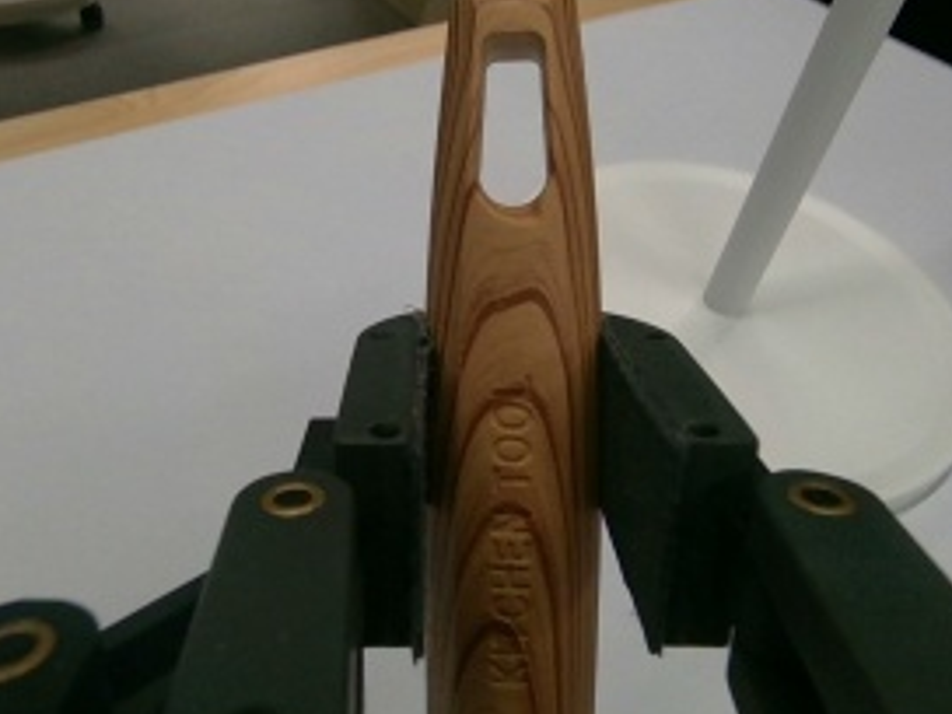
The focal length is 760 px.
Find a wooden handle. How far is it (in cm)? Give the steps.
Position in the image: (512, 376)
Endpoints: (438, 372), (592, 373)
Span in the image = √((592 − 438)² + (373 − 372)²) = 154 px
Physical span ≈ 1.9 cm
Depth = focal length × physical span ÷ span in the image = 760 × 1.9 ÷ 154 = 9.4 cm
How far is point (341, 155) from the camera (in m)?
0.404
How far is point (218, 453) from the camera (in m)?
0.270
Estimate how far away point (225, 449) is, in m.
0.271
